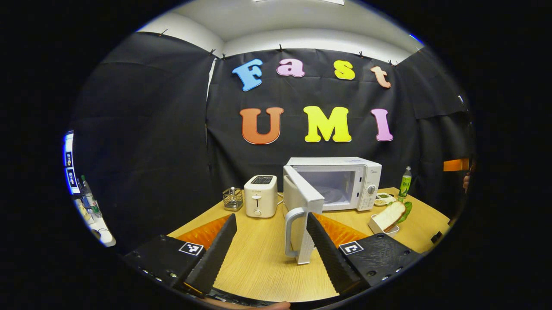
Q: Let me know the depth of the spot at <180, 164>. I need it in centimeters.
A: around 67.0 centimeters
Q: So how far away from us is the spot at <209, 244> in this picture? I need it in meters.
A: around 0.076 meters
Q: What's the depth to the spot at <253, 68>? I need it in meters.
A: around 0.872 meters
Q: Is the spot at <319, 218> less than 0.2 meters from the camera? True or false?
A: true
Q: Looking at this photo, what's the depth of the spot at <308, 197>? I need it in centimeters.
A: around 19.5 centimeters
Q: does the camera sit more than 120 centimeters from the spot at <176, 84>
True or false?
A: false
